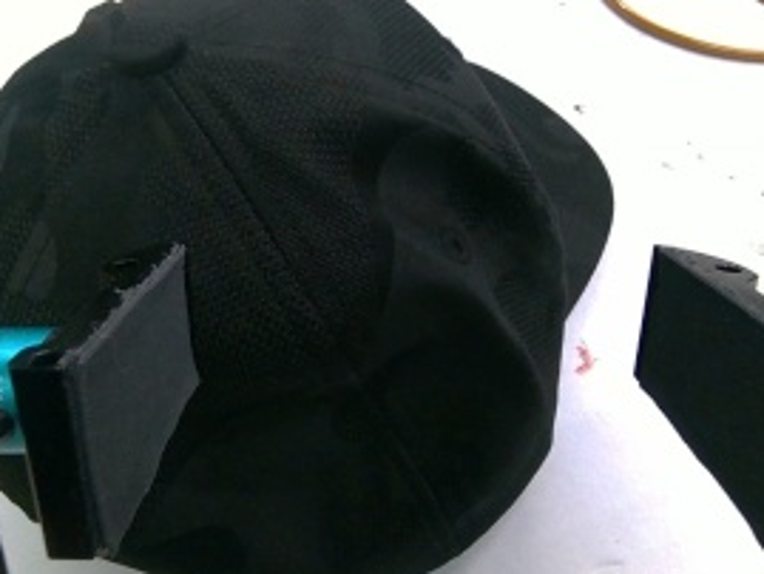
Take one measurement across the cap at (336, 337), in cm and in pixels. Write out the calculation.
Physical size ≈ 16.3 cm
Endpoints: (3, 86), (527, 481)
Apparent size = √((527 - 3)² + (481 - 86)²) = 656 px
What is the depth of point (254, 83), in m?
0.12
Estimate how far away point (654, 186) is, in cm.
26.5
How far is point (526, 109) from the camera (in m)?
0.28
